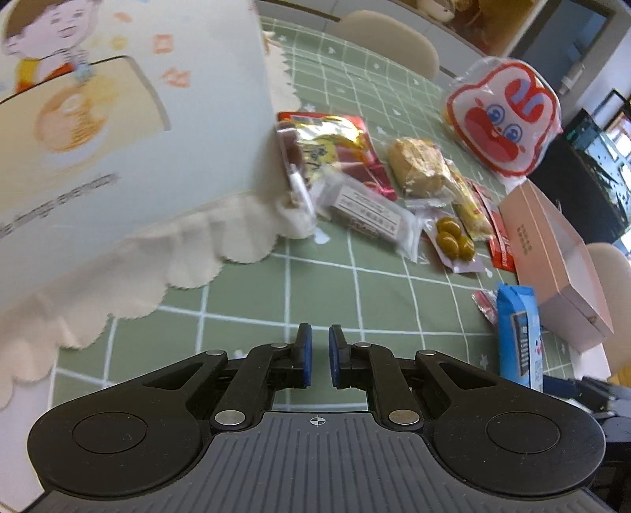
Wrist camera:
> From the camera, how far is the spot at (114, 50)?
8.9 cm
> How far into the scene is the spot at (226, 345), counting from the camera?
15.1 cm
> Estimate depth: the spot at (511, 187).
46.4 cm
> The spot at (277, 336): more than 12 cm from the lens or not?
Yep
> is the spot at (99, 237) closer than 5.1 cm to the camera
Nope
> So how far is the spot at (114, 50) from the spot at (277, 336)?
18.0 cm
